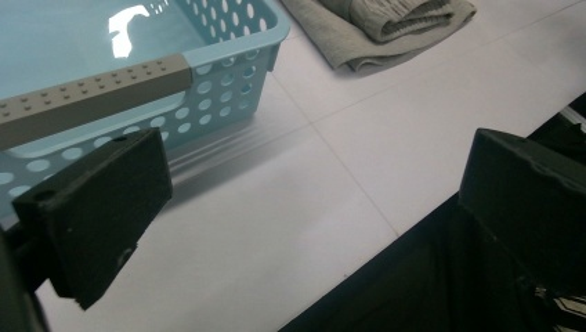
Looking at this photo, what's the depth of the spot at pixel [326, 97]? 260 mm
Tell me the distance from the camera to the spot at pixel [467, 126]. 280 mm
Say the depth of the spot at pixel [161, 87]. 135 mm
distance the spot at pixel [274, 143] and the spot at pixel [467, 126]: 187 mm
